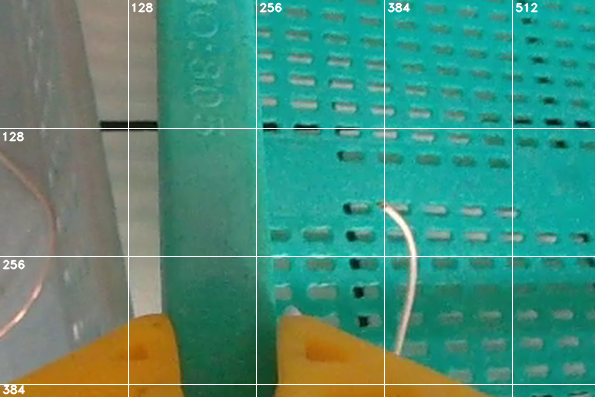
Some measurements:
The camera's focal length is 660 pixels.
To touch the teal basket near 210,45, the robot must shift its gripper 0.1 cm to the left, 3.4 cm up and 3.5 cm forward.
